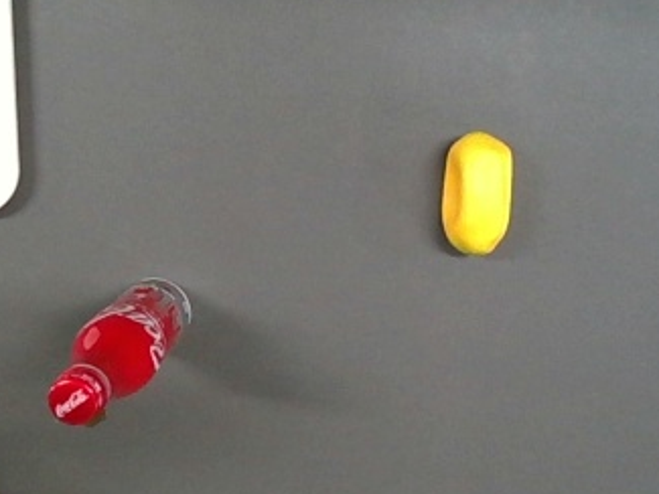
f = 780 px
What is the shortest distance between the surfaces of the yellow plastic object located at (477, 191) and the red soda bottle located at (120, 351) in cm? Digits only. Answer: 18.9
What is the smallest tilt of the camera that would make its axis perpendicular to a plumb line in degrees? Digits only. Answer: 80
